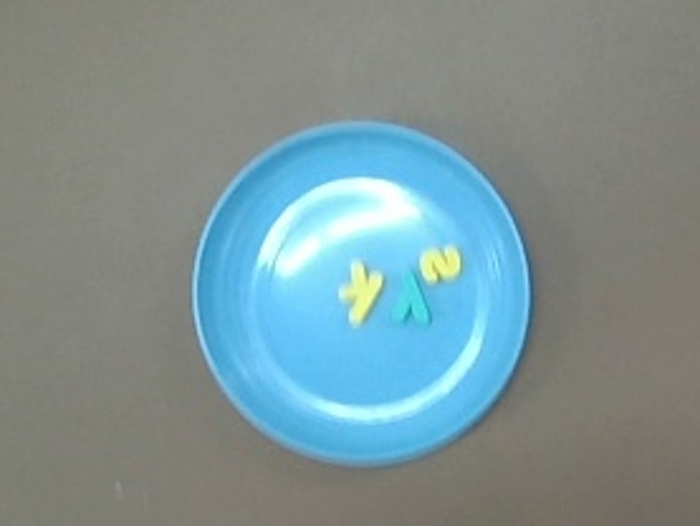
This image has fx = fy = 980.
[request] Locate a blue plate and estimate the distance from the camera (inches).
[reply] (360,405), 23 inches
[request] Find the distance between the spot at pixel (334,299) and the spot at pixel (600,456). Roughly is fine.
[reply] 8 inches
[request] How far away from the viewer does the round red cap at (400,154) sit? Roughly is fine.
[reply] Round red cap not visible
